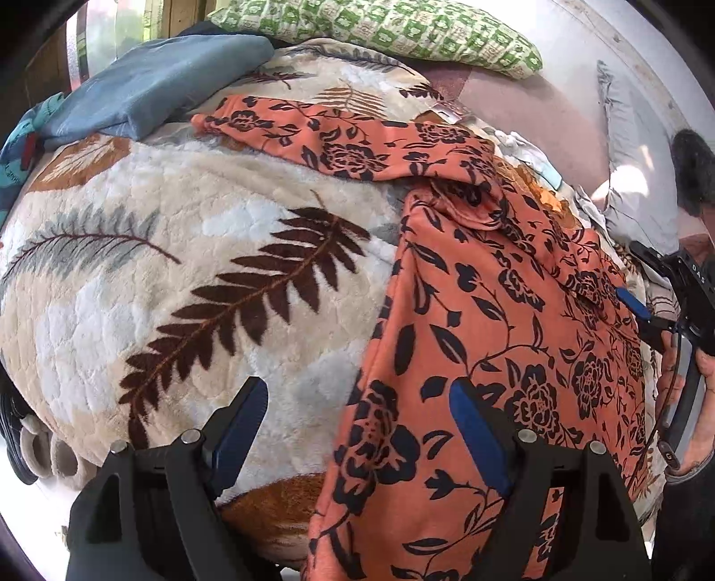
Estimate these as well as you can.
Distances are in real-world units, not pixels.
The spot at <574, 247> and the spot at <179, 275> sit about 47.7 cm from each other.
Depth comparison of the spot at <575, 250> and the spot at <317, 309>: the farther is the spot at <575, 250>.
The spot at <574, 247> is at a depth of 31.2 cm.
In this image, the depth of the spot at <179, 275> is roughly 14.4 cm.
